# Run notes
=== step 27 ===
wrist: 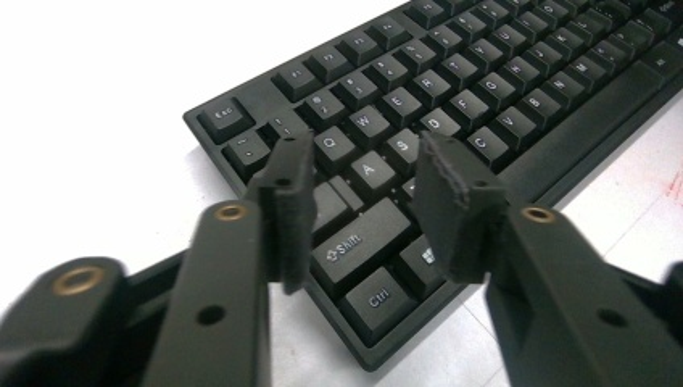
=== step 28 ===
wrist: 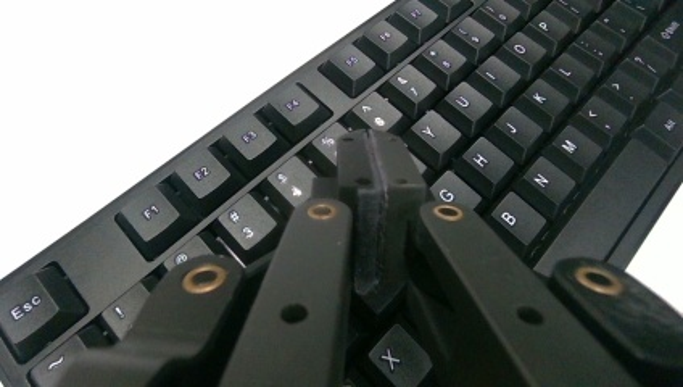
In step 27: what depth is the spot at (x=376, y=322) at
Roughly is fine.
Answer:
Its depth is about 0.11 m.
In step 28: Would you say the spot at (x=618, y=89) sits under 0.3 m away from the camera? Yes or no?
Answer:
Yes
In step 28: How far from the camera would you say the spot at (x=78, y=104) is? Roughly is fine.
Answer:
It's roughly 0.14 m from the lens.
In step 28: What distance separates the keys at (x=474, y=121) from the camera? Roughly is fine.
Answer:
It's about 0.12 m away.
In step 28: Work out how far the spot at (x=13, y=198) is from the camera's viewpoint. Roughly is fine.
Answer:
It's about 0.12 m away.
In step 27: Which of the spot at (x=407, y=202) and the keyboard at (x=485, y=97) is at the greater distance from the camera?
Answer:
The keyboard at (x=485, y=97) is the farther one.
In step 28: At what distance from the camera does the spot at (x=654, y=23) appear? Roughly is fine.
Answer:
Around 0.15 m.
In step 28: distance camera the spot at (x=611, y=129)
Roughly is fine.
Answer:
Close to 0.12 m.
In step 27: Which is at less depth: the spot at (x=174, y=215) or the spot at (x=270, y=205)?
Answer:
The nearer one is the spot at (x=270, y=205).
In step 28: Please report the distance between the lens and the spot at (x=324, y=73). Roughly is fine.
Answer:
The camera is 0.13 m from the spot at (x=324, y=73).
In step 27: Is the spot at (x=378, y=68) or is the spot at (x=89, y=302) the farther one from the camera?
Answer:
The spot at (x=378, y=68) is more distant.
